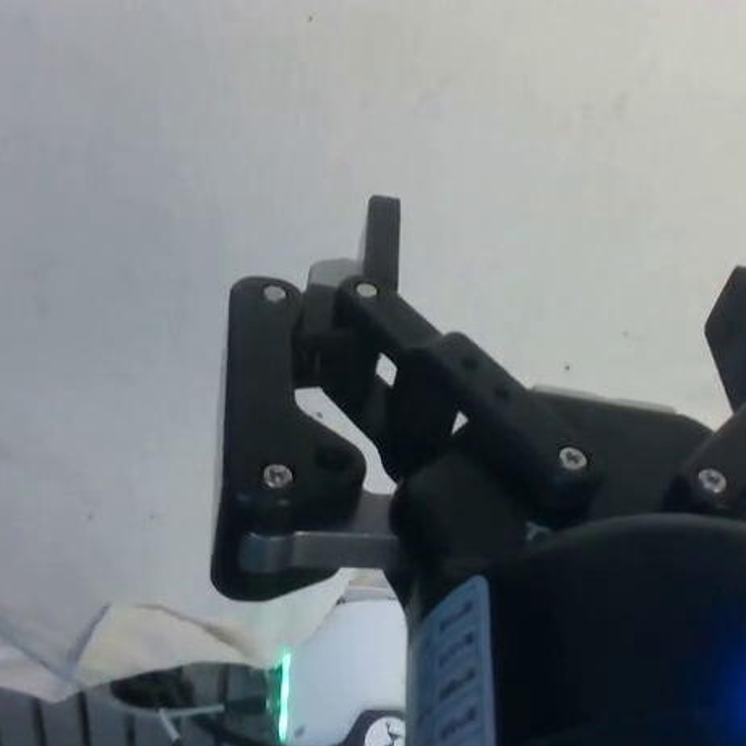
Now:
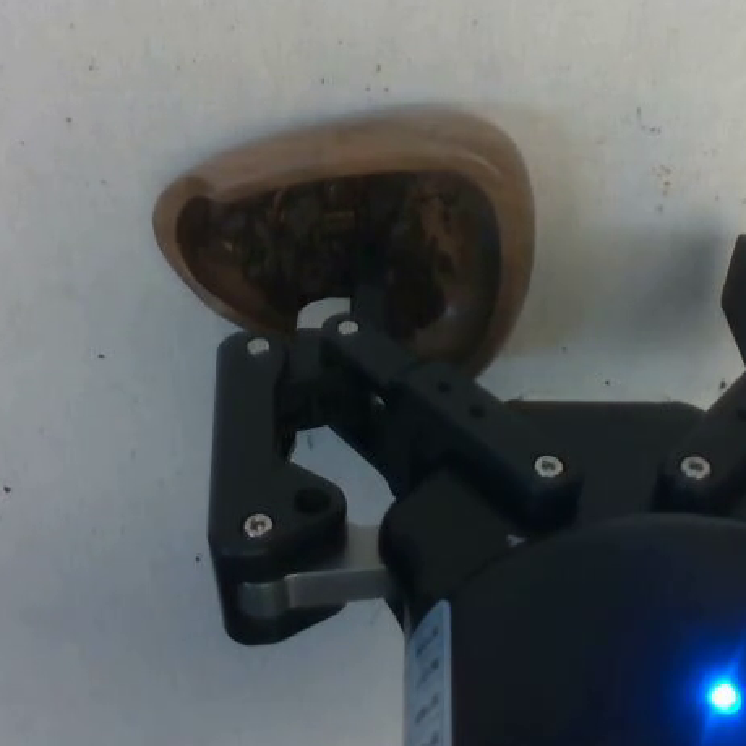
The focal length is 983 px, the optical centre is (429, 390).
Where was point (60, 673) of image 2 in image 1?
[164, 121]
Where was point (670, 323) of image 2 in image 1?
out of view
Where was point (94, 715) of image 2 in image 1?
[176, 170]
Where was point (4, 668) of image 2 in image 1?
[119, 108]
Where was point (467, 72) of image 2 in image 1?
out of view
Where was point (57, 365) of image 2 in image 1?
out of view
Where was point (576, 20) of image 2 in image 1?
out of view
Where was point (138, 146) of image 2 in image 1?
out of view
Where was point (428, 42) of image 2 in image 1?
out of view
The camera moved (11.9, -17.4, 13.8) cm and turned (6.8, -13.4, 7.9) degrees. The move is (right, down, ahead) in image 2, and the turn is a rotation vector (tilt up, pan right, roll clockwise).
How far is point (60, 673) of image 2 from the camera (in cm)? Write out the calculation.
Match in image 1: (164, 121)
Lens distortion: small
Without the rotation = (164, 121) rotated by (-6.8, 13.4, -7.9) degrees = (379, 272)
Shift in y = 272 - 673 = -401 px
Pixels from centre = 272 - 390 = -118 px
Depth = (focal length * move down - pixels from centre * move ahead) / shift = (983 * (-17.4) - (-118) * 13.8) / (-401) = (-17104.2 - (-1628.4)) / (-401) = -15475.8 / (-401) = 38.6 cm
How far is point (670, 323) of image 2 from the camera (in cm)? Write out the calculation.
Match in image 1: out of view, so can't triangulate
Depth: about 27.6 cm
